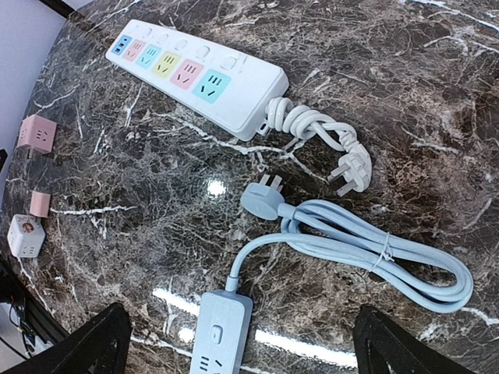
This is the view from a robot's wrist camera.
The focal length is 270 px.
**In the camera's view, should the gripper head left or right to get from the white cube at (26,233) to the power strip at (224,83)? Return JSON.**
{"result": "right"}

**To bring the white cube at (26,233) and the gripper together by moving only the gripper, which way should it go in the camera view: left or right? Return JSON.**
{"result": "left"}

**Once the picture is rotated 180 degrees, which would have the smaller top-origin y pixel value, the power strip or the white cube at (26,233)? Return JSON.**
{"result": "the white cube"}

